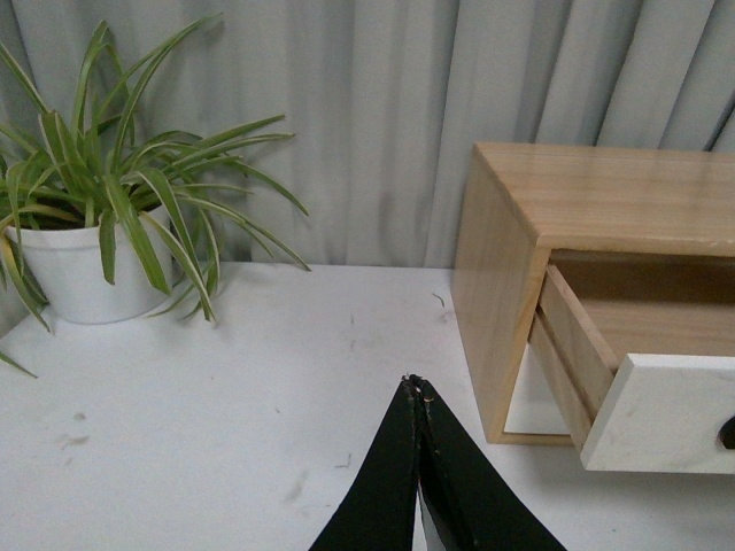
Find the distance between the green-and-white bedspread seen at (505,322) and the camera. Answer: I can't find the green-and-white bedspread in this picture.
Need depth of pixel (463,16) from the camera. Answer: 492mm
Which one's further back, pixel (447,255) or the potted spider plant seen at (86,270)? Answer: pixel (447,255)
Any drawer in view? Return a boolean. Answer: true
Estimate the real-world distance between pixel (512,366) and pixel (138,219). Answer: 376mm
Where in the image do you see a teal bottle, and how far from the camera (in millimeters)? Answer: I can't see the teal bottle here.
